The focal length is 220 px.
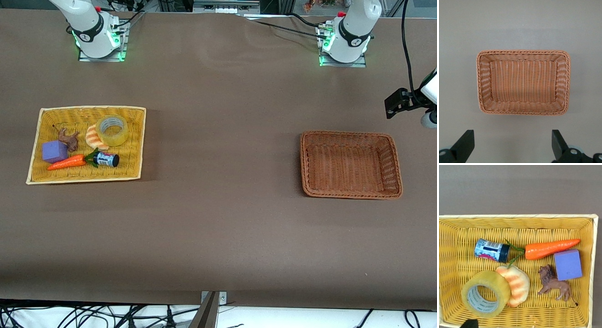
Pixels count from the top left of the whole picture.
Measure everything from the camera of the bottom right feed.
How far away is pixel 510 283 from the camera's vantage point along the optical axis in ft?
1.88

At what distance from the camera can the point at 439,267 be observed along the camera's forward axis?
0.58m

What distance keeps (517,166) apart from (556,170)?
0.10 meters

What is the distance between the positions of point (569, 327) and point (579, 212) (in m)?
0.29

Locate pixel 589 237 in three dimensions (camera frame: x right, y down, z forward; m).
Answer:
(0.165, -0.021, 0.513)

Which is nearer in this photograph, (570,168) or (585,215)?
(585,215)

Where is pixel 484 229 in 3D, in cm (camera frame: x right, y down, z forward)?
(-9.0, -4.3, 59.4)

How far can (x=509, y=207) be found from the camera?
57.9 cm

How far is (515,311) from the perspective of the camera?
23.88 inches

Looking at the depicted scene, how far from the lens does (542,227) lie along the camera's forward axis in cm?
56.1

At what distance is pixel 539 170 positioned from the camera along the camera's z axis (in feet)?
1.81

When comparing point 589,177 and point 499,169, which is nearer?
point 589,177

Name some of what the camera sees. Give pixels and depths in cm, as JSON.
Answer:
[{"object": "yellow basket", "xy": [513, 217], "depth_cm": 51.4}, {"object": "tape", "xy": [483, 292], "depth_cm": 62.7}]

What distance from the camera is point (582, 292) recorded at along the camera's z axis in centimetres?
54.8

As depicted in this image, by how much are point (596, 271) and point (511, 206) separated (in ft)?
0.92

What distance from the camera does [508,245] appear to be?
569 mm

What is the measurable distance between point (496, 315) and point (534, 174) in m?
0.36

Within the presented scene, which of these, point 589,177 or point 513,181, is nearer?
point 589,177
